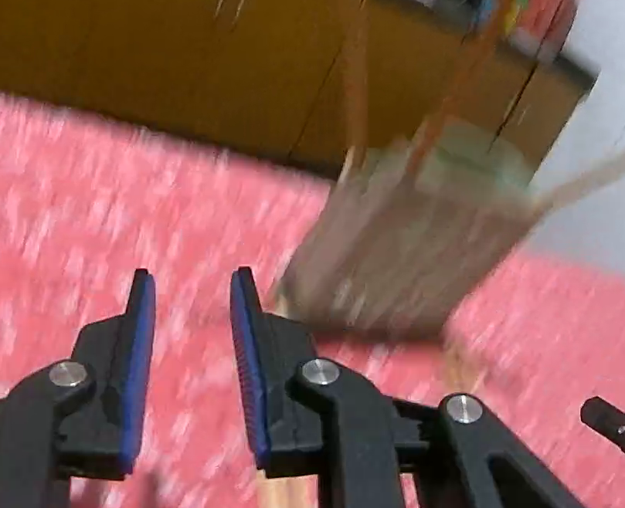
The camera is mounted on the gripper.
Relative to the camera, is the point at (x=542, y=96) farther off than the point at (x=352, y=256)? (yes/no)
yes
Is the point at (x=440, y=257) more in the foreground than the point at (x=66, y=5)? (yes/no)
yes
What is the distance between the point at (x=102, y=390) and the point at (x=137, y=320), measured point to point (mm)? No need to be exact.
approx. 21 mm
